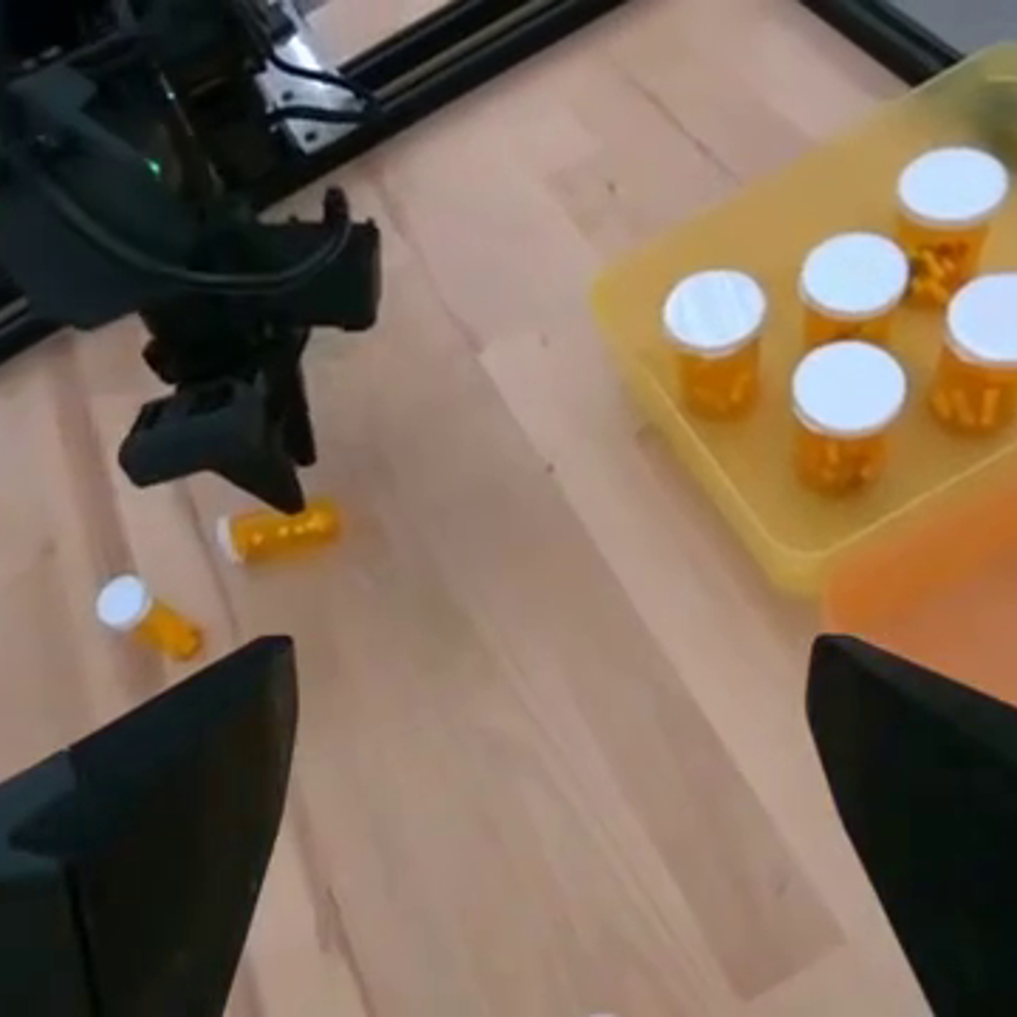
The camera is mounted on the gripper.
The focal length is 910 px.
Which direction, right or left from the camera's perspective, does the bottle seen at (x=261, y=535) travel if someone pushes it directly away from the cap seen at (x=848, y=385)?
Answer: left
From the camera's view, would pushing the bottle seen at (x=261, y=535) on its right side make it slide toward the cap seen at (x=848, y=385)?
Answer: no
